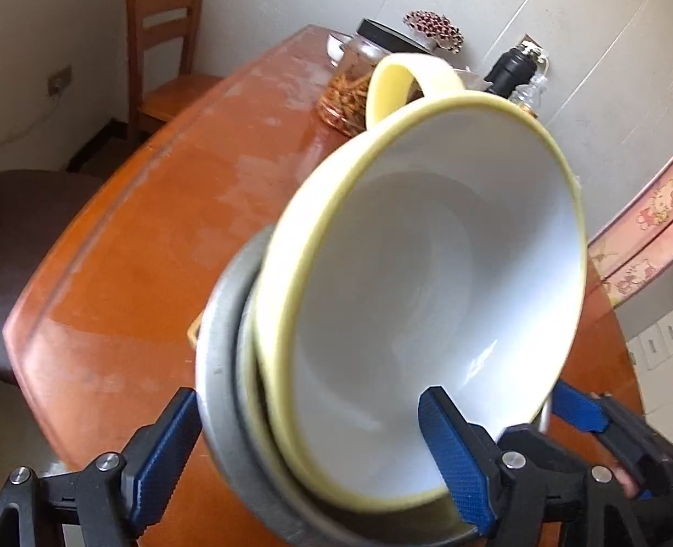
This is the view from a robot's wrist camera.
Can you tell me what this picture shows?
A gripper with blue pads is at a white bowl with a yellow rim and handle, which sits tilted in a grey metal container on a reddish-brown table.
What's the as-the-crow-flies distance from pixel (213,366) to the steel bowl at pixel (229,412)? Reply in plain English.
The real-world distance between pixel (213,366) and the steel bowl at pixel (229,412) is approximately 13 mm.
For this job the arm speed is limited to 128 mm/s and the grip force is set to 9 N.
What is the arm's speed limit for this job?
The arm's speed limit is 128 mm/s.
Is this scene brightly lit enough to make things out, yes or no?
Yes
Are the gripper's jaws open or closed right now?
Open, with jaws apart
